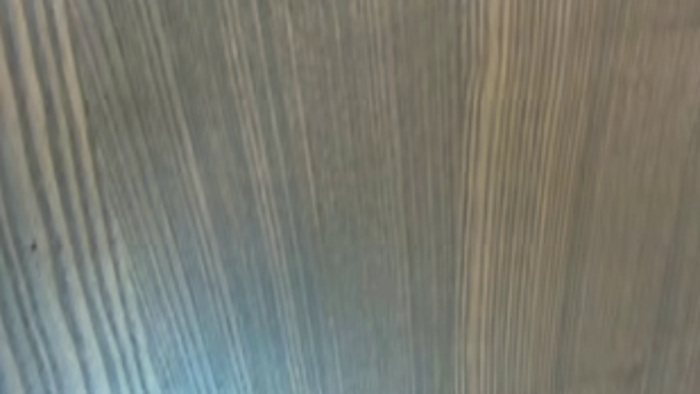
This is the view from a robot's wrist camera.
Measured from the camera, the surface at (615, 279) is thirty-one centimetres away.
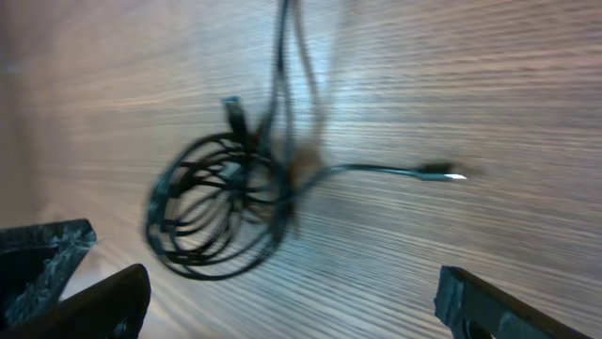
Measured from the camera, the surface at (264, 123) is twenty-three centimetres away.
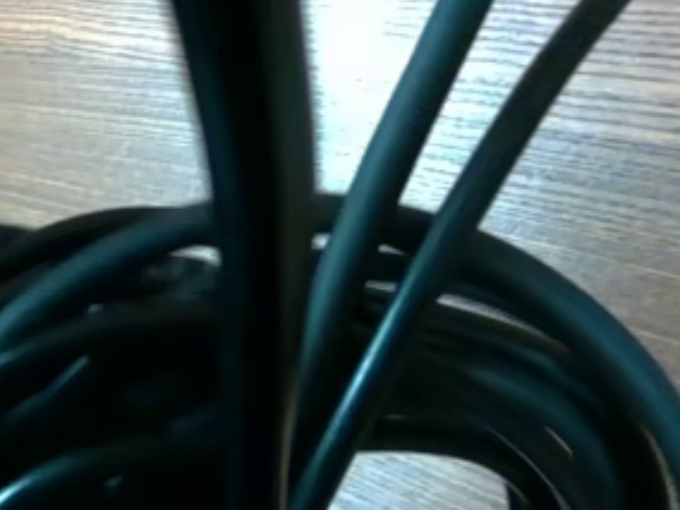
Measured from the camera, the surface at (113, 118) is thirty centimetres away.
